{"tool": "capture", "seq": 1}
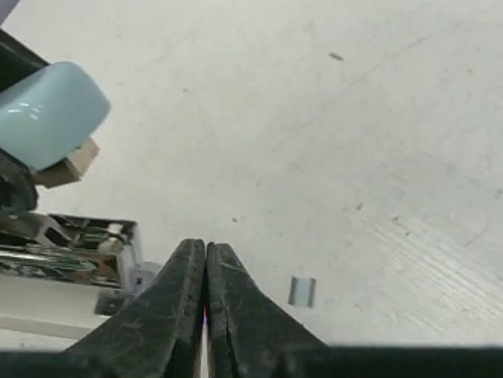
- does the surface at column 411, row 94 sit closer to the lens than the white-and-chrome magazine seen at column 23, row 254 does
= No
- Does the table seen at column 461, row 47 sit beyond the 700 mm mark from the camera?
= No
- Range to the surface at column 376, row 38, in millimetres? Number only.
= 401
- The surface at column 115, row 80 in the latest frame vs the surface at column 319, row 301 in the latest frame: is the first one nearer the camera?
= No
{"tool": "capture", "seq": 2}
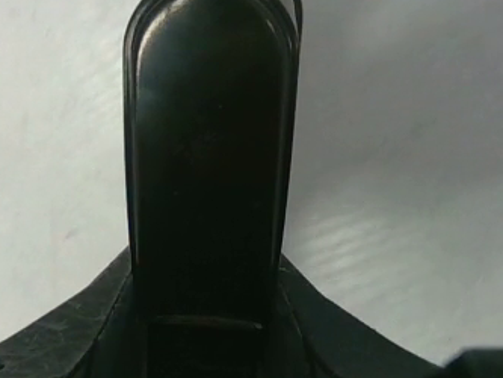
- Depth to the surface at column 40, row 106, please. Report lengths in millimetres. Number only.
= 190
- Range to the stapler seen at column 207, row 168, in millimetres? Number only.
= 98
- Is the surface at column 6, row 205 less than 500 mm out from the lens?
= Yes
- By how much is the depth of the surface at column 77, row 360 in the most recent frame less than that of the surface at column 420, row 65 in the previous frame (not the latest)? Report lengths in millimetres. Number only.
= 304
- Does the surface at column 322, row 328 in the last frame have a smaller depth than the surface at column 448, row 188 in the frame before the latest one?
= Yes
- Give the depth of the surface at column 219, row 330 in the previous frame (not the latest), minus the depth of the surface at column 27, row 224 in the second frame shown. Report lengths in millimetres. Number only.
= -111
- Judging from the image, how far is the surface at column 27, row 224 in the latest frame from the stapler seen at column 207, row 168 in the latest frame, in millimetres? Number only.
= 131
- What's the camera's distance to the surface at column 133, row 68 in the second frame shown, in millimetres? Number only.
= 92
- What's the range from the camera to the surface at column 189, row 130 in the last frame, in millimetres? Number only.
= 95
